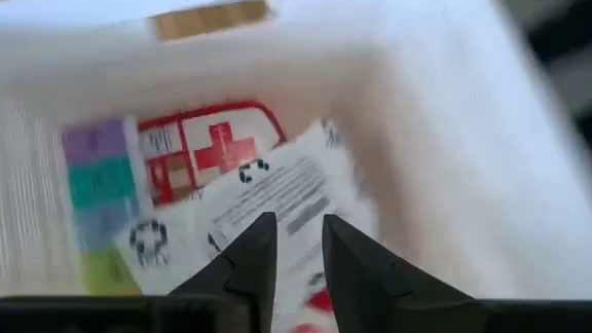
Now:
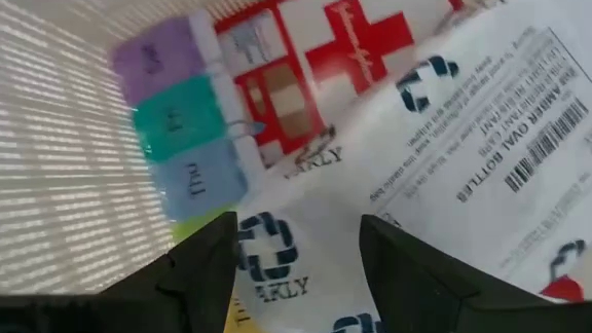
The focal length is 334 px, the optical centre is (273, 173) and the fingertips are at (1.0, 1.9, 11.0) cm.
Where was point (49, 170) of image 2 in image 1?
[14, 200]
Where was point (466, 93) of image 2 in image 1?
[271, 179]
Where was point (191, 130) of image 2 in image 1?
[109, 187]
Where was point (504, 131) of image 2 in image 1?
[286, 206]
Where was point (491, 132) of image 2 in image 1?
[281, 201]
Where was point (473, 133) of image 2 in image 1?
[272, 199]
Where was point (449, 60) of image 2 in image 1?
[265, 162]
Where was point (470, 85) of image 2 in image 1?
[273, 176]
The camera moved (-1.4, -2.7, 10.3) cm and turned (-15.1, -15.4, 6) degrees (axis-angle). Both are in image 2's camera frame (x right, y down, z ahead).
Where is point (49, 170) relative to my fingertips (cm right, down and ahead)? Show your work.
Same point in image 1: (14, 200)
Lens distortion: small
With the camera's turn undone = (14, 200) rotated by (15.1, 15.4, -6) degrees = (134, 132)
Parallax in x = 134 - 49 = 85 px
Pixels from centre = 134 - 273 = -139 px
Depth = (focal length * move right - pixels from centre * move ahead) / parallax = (334 * (-1.4) - (-139) * 10.3) / 85 = (-467.6 - (-1431.7)) / 85 = 964.1 / 85 = 11.3 cm
Right of the camera = (x - centre x) * depth / focal length = (49 - 273) * 11.3 / 334 = -7.6 cm
Down from the camera = (y - centre y) * depth / focal length = (170 - 173) * 11.3 / 334 = -0.1 cm
Offset = (right, down, depth) - fingertips = (-7.6, -0.1, 11.3) - (1.0, 1.9, 11.0) = (-8.6, -2.0, 0.3) cm
Would the fingertips close on that exact spot? no
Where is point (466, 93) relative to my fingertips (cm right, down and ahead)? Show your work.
Same point in image 1: (271, 179)
Lens distortion: small
With the camera's turn undone = (271, 179) rotated by (15.1, 15.4, -6) degrees = (360, 83)
Parallax in x = 360 - 466 = -106 px
Pixels from centre = 360 - 273 = 87 px
Depth = (focal length * move right - pixels from centre * move ahead) / parallax = (334 * (-1.4) - 87 * 10.3) / (-106) = (-467.6 - 896.1) / (-106) = -1363.7 / (-106) = 12.9 cm
Right of the camera = (x - centre x) * depth / focal length = (466 - 273) * 12.9 / 334 = 7.5 cm
Down from the camera = (y - centre y) * depth / focal length = (93 - 173) * 12.9 / 334 = -3.1 cm
Offset = (right, down, depth) - fingertips = (7.5, -3.1, 12.9) - (1.0, 1.9, 11.0) = (6.5, -5.0, 1.9) cm
Would the fingertips close on that exact spot? no
